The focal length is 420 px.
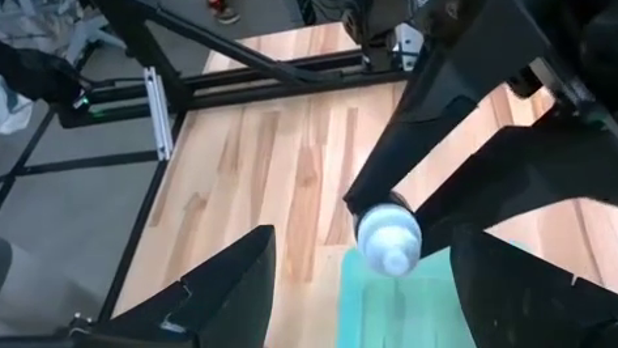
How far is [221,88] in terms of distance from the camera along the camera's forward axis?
78.5 centimetres

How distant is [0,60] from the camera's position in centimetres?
71.2

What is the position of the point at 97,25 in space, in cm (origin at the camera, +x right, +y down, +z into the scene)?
(-136.8, -96.1, 281.4)

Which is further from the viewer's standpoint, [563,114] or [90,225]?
[90,225]

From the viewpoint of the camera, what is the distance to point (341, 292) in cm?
49.9

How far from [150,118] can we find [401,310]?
573 millimetres

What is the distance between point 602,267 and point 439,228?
407 millimetres

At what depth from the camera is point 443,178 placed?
0.546m

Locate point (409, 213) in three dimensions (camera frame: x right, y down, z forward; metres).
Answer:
(0.029, 0.011, 0.120)

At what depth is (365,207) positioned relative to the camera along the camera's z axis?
0.128m

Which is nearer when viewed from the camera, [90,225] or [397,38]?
[397,38]

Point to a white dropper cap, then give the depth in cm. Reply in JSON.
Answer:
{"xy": [387, 237], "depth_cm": 10.9}

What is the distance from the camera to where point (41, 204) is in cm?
209.8

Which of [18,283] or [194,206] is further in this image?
[18,283]

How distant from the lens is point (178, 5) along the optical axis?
2.901 m

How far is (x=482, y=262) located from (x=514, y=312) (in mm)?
13

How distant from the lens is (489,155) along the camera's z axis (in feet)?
0.474

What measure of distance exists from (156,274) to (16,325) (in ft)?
1.185
